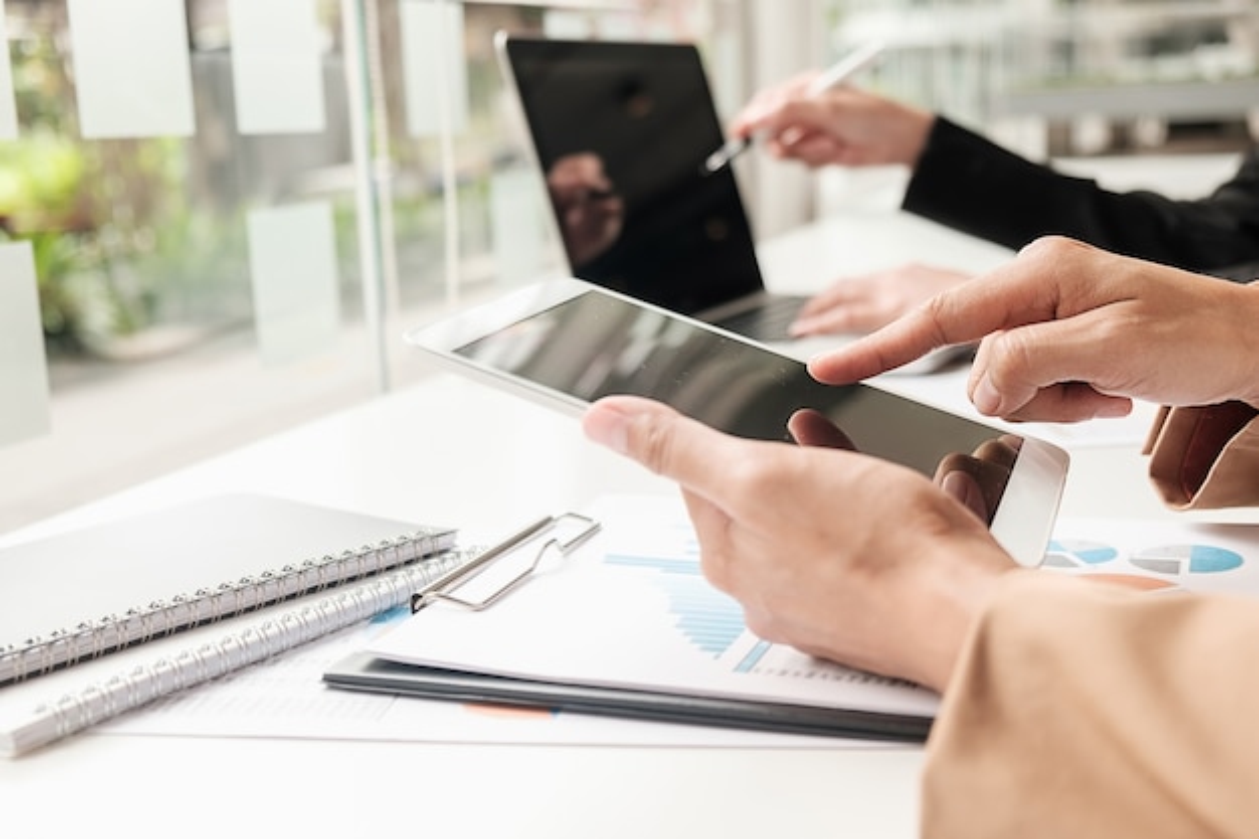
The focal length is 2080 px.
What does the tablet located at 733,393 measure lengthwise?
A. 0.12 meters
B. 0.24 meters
B.
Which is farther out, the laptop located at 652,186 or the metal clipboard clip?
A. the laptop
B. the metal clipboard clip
A.
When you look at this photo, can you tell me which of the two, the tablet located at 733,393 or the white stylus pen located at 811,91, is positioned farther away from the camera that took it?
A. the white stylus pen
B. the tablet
A.
